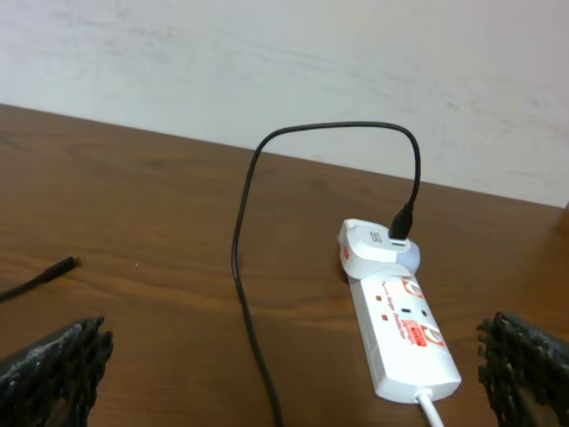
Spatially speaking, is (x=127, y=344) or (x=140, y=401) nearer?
(x=140, y=401)

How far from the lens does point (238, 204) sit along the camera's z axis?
0.473 metres

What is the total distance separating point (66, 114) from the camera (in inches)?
22.51

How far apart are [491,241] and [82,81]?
0.618 meters

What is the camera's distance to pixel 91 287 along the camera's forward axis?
317mm

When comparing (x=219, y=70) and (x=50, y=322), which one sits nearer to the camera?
(x=50, y=322)

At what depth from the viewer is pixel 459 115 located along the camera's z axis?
1.938ft

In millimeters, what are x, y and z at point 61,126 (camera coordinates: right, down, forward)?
(-324, -126, 554)

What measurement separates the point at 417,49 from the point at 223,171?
324mm

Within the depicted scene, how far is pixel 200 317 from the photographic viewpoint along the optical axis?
1.028ft

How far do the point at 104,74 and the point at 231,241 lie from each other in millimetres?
331

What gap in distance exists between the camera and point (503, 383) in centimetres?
8.1

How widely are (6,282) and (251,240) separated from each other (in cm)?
21.9

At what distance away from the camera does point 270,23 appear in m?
0.515

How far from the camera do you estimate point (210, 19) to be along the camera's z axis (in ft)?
1.674

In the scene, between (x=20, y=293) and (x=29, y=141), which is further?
(x=29, y=141)

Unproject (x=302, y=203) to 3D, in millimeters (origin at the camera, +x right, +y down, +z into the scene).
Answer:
(24, -13, 508)

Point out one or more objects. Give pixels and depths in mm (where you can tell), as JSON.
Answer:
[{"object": "charger cable", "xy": [235, 261]}, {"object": "socket", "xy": [402, 319], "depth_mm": 321}]
